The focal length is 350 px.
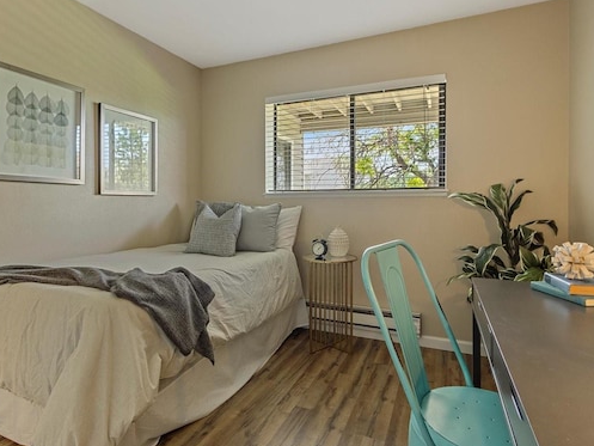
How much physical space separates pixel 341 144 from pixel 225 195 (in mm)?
1227

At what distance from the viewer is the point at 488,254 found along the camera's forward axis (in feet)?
7.04

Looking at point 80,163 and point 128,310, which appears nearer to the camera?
point 128,310

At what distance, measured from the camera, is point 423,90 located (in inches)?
107

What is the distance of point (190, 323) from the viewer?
5.05ft

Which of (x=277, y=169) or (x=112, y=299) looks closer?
(x=112, y=299)

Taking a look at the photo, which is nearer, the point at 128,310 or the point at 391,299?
the point at 391,299

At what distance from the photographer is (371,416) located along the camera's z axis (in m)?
1.85

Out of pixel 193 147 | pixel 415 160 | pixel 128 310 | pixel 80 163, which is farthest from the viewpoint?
pixel 193 147

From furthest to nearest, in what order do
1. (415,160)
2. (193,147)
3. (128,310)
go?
1. (193,147)
2. (415,160)
3. (128,310)

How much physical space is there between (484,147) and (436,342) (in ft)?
4.88

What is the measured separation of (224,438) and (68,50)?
2527 millimetres

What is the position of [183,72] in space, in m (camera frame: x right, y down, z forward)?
(-1.08, -1.44, 3.28)

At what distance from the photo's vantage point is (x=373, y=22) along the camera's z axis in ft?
8.49

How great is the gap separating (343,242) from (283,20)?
1723mm

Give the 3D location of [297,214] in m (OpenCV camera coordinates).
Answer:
(0.00, -0.08, 3.03)

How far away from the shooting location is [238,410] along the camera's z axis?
74.3 inches

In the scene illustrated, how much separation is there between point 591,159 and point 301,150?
2.02 m

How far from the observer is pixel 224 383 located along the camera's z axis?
2.01 m

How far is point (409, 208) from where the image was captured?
276 centimetres

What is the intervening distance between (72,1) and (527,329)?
10.1ft

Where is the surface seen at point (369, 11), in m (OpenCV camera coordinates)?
(0.51, -1.49, 2.44)

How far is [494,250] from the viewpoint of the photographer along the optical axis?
2.15 metres
